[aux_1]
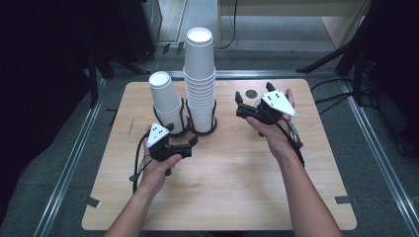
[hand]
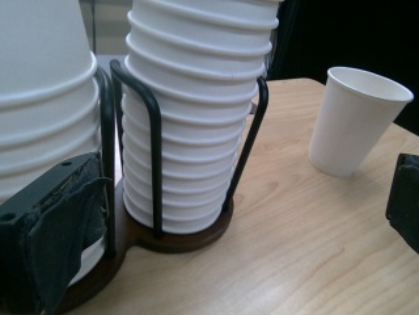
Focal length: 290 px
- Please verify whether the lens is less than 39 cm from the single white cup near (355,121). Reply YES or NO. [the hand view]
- YES
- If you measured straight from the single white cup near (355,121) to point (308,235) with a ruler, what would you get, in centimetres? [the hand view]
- 13.0 cm
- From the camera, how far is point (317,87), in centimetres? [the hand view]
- 59.5 cm
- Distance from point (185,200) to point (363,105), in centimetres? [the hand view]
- 20.3 cm
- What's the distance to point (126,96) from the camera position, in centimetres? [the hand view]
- 17.9 cm
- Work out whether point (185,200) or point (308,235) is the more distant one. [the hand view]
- point (308,235)
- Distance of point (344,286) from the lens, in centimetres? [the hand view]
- 22.0 cm
